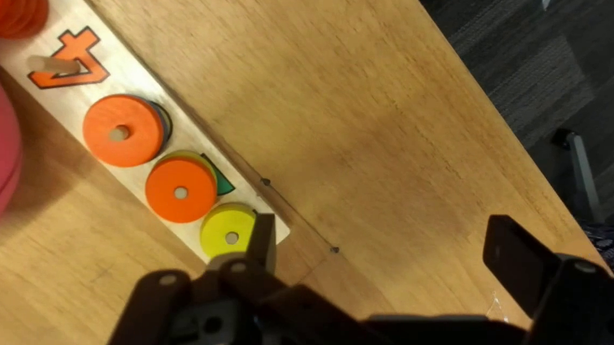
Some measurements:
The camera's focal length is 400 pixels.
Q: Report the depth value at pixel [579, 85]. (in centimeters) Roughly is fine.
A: 128
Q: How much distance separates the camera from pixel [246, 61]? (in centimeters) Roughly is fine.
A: 23
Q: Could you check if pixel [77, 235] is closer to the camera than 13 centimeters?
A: no
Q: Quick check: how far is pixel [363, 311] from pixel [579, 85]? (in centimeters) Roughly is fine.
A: 135
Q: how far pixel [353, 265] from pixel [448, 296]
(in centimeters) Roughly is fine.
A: 8
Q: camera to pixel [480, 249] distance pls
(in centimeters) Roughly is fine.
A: 29
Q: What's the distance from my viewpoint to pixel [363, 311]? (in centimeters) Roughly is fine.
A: 29
